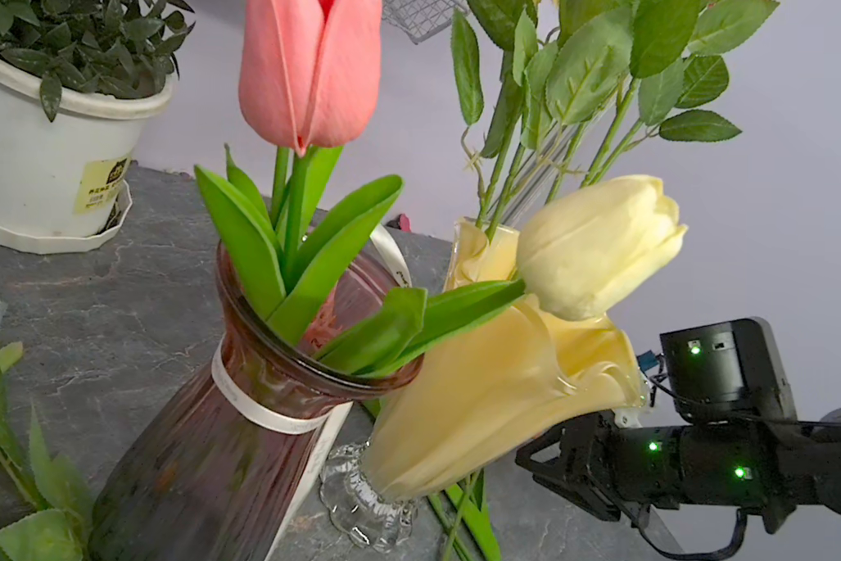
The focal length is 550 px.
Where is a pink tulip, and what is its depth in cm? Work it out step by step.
Pixel: (311, 24)
Endpoints: (244, 46), (379, 59)
Apparent span = sqrt((379 - 244)^2 + (59 - 46)^2) = 136 px
True span ≈ 3.5 cm
Distance from the camera = focal length * true span / apparent span = 550 * 3.5 / 136 = 14.2 cm
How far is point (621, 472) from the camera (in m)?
0.425
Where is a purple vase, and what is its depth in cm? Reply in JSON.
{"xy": [191, 509], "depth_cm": 27.2}
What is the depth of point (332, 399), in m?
0.220
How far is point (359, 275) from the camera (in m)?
0.224
